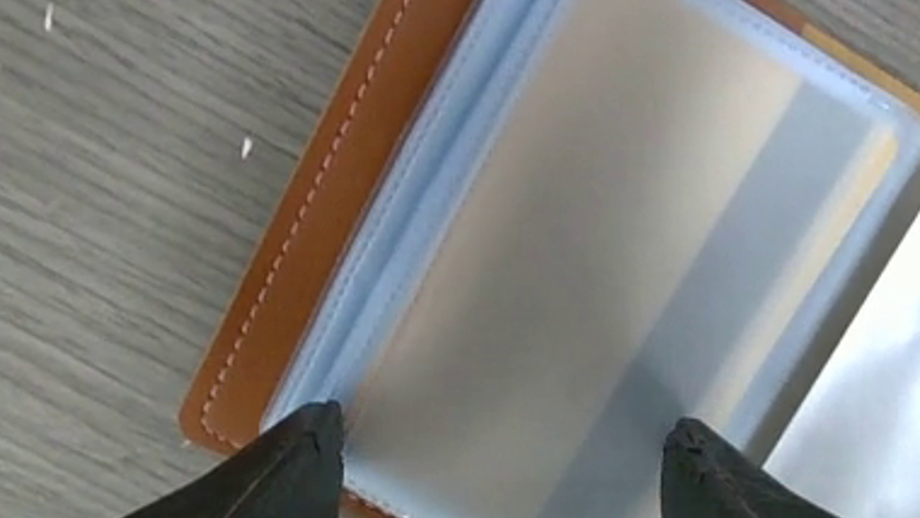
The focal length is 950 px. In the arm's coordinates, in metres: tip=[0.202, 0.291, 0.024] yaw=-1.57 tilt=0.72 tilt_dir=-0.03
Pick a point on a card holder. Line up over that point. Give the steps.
Card holder: at (427, 221)
Going straight down, the gripper lands at: (496, 429)
Gap right in the image ≈ -0.011 m
Gap up in the image ≈ 0.034 m
Image right, in the arm's axes = (cos(yaw), sin(yaw)) = (cos(-1.57), sin(-1.57)) = (0.001, -1.000)
Image up, in the arm's axes = (-sin(yaw), cos(yaw)) = (1.000, 0.001)
Move = gap right * image right + gap up * image up = -0.011 * (0.001, -1.000) + 0.034 * (1.000, 0.001) = (0.034, 0.011) m
Target = tip + move = (0.202, 0.291) + (0.034, 0.011) = (0.236, 0.302) m
Distance to move = sqrt(0.034^2 + 0.011^2) = 0.036 m
Lined up before moving (within 0.02 m)? 0.036 >= 0.02, so no
